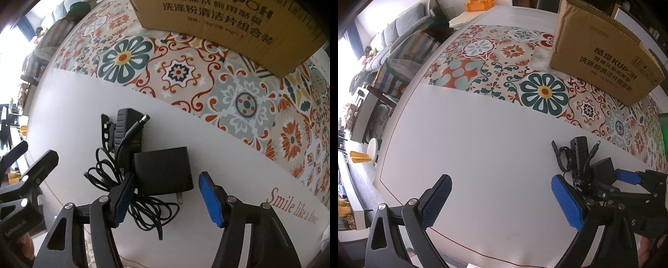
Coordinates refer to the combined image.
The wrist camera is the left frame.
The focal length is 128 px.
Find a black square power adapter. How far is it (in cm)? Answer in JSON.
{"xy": [164, 170], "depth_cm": 11.1}
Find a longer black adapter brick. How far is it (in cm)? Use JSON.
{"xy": [121, 124], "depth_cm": 12.1}
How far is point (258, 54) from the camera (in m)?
0.101
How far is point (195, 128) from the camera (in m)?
0.135
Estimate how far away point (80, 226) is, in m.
0.053
